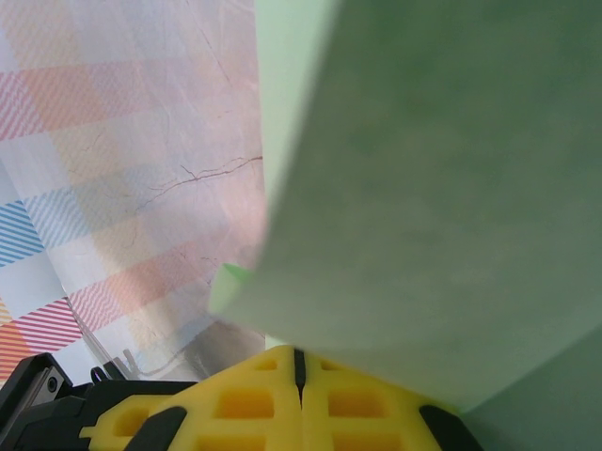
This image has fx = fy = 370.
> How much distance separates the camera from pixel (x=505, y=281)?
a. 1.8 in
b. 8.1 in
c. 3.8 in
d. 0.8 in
a. 1.8 in
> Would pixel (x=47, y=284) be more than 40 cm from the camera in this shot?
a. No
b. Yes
b. Yes
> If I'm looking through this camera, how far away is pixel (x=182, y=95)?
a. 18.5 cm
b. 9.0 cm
b. 9.0 cm
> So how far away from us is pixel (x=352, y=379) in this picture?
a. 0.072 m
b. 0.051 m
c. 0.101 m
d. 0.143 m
a. 0.072 m
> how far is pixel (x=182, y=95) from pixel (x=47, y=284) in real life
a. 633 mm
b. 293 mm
a. 633 mm
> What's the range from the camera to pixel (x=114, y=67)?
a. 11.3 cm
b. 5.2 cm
a. 11.3 cm
